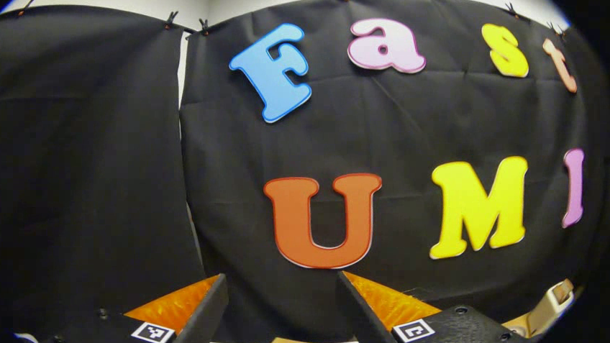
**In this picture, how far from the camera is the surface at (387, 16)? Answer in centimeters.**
54.1 centimeters

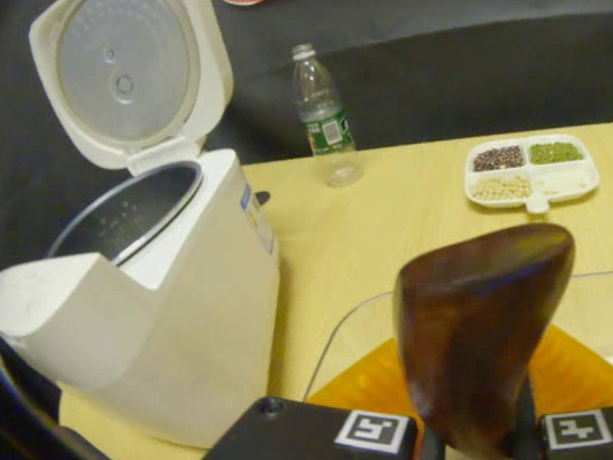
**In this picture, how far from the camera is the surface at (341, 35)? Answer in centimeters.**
57.8 centimeters

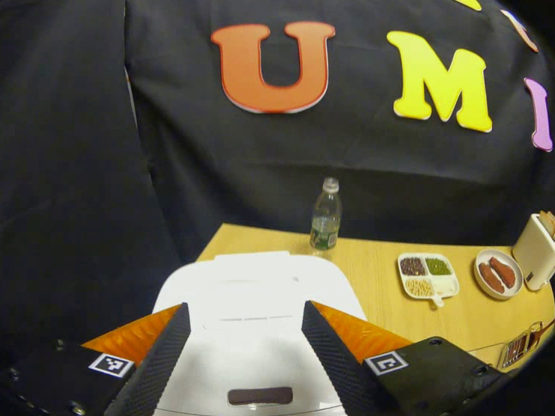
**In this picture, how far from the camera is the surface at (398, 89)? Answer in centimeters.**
45.6 centimeters

